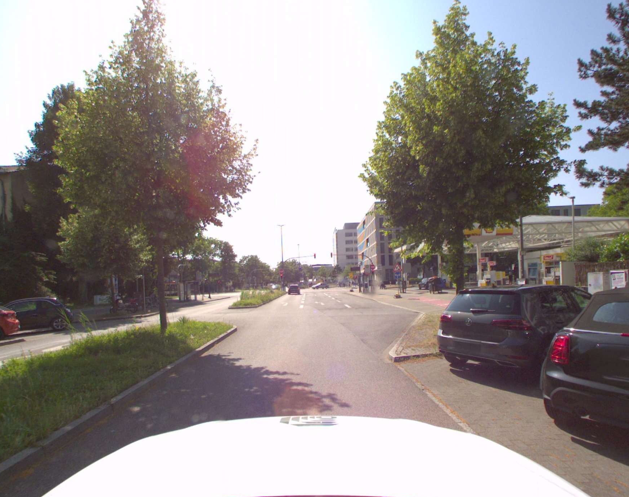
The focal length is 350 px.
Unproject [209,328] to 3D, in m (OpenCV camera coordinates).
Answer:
(-3.21, 2.42, 10.37)

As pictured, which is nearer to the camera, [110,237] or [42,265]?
[110,237]

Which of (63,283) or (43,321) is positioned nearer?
(43,321)

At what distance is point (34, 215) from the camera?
29.3 meters

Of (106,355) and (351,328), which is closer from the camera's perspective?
(106,355)

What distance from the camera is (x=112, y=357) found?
595cm

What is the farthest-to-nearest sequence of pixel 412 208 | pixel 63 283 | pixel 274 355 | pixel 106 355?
1. pixel 63 283
2. pixel 412 208
3. pixel 274 355
4. pixel 106 355

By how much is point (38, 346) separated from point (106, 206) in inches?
227

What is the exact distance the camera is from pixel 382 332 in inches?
413

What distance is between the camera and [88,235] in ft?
60.3

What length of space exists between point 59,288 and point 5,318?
1038 inches

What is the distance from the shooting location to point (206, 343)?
822 cm

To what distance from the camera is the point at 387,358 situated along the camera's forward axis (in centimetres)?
667

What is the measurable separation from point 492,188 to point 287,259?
173ft

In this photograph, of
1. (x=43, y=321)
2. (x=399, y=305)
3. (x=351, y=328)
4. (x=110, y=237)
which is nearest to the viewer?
(x=351, y=328)

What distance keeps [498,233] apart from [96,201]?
101 ft

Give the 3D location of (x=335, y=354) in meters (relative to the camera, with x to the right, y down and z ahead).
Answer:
(0.43, 2.21, 7.17)

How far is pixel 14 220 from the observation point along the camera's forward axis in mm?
31299

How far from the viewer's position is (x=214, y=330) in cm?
1000

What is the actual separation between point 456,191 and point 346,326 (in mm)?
5926

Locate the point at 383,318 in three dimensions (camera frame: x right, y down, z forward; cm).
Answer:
(294, 297, 1481)

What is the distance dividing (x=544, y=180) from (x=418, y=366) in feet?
16.9

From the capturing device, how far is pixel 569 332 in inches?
136
